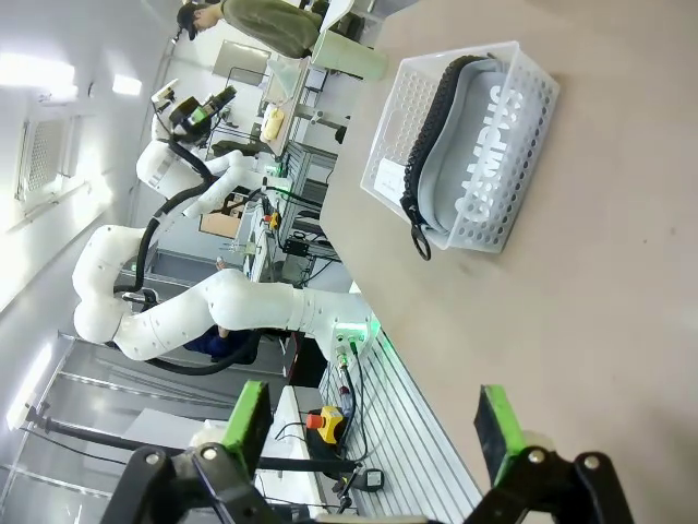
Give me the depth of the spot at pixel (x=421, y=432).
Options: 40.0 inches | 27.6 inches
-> 27.6 inches
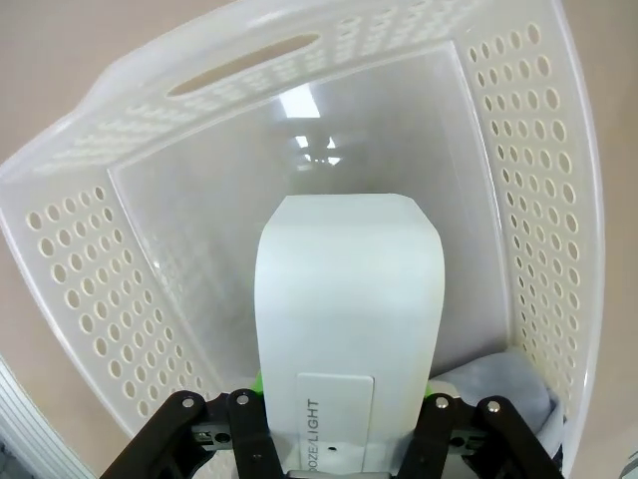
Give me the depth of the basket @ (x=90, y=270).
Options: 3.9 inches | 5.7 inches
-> 5.7 inches
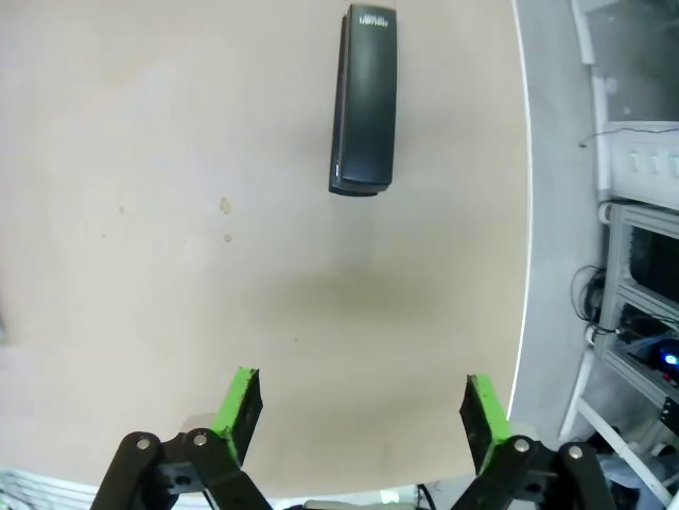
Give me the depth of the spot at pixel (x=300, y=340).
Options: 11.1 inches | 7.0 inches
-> 11.1 inches
